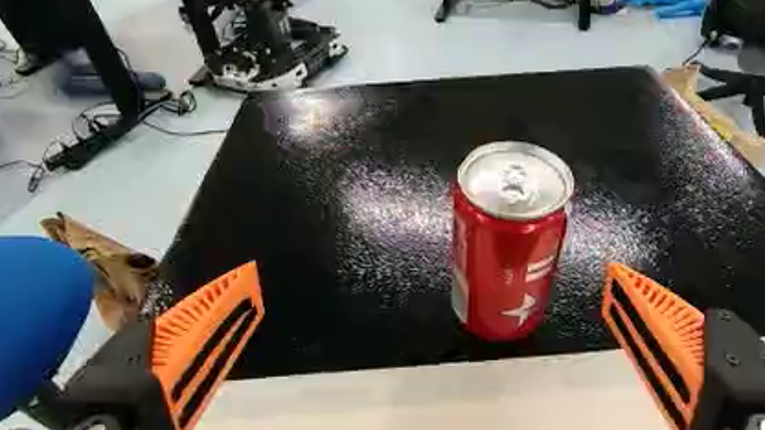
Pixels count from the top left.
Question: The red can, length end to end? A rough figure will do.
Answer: About 4 inches, I think.

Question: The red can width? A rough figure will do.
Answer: Something like 2 inches.

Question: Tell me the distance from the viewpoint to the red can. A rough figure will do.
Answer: About 8 inches.

